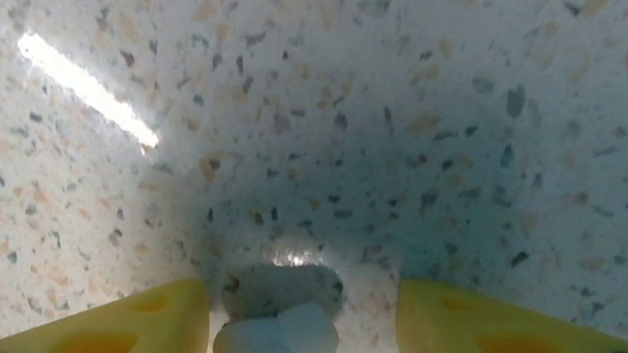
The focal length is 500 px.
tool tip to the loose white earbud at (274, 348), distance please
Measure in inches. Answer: Close to 0.4 inches.
